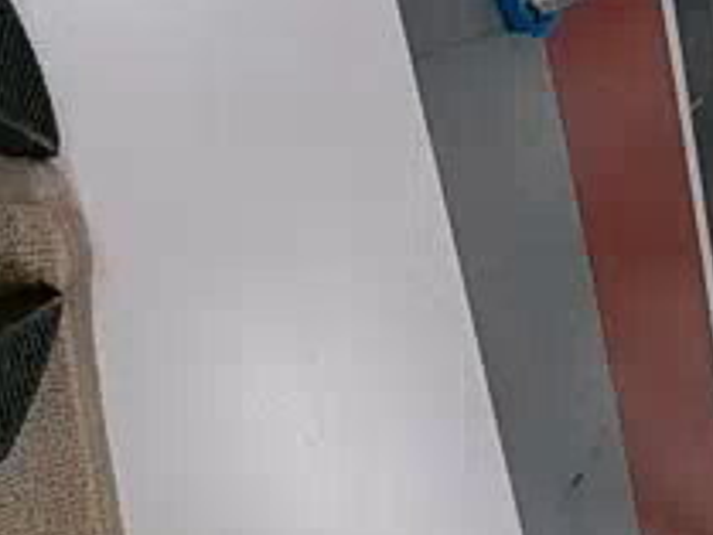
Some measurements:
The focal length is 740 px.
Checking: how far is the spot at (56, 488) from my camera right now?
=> Its depth is about 209 millimeters.
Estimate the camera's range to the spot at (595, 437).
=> That's 2235 millimeters.
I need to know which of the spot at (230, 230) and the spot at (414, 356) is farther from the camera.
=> The farther one is the spot at (414, 356).
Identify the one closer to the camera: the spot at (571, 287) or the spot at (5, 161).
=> That would be the spot at (5, 161).
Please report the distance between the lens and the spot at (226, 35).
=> About 243 millimeters from the camera.
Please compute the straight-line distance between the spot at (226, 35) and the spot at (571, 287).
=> It's about 2005 millimeters.
